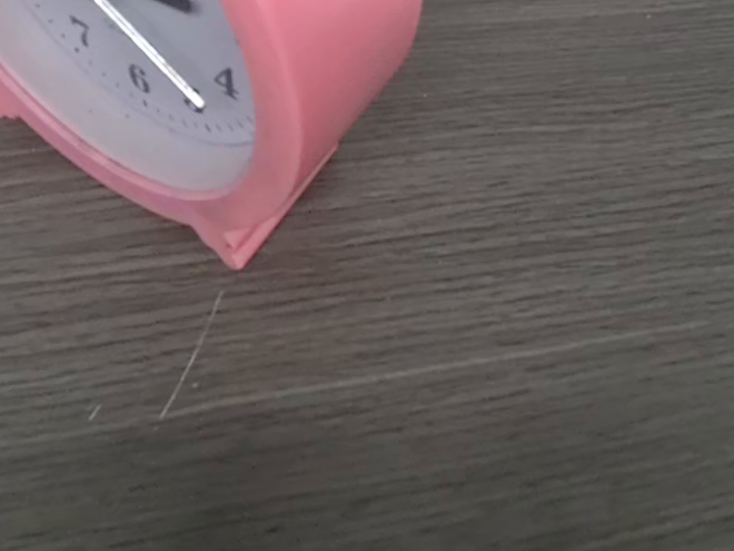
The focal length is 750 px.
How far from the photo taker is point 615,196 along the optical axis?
189 mm

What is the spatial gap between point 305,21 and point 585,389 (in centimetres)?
10.0

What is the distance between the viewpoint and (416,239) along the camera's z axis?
176mm

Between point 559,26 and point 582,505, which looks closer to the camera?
point 582,505

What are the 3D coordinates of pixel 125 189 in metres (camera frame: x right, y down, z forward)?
(-0.051, -0.018, 0.160)

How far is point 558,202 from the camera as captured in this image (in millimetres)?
186

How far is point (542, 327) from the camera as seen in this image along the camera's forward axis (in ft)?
0.55

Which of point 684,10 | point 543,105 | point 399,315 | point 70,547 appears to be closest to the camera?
point 70,547

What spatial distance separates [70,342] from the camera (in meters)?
0.16

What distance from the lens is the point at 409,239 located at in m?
0.17

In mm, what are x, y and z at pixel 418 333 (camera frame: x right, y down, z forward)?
(12, 11, 165)

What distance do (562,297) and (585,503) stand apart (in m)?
0.04

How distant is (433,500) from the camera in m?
0.15

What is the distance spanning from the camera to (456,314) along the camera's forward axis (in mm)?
168

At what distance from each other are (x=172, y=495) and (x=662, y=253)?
12.2cm

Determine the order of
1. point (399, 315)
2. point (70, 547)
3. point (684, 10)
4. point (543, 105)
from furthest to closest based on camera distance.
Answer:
point (684, 10), point (543, 105), point (399, 315), point (70, 547)

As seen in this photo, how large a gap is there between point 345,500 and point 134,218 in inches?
2.95

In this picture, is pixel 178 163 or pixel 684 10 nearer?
pixel 178 163

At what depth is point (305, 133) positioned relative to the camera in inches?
4.34

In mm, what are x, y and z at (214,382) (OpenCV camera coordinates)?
(-30, 19, 156)

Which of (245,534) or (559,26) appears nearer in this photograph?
(245,534)
